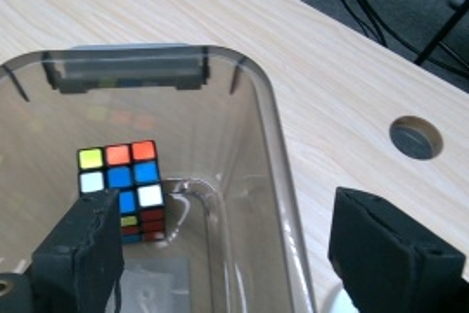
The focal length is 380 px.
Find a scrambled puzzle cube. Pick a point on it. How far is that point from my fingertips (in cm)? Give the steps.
Where the fingertips would meet: pixel (222, 210), depth ≈ 11.2 cm
Scrambled puzzle cube: pixel (118, 166), depth ≈ 26.0 cm
Forward = object depth − fingertip depth = 26.0 − 11.2 = 14.8 cm
Right of the fingertips ≈ -6.0 cm
Down from the fingertips ≈ -2.1 cm
Distance = √(forward² + right² + down²) = √(14.8² + (-6.0)² + (-2.1)²) = 16.1 cm
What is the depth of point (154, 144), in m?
0.27
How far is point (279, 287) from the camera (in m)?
0.17
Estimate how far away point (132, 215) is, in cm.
24.9
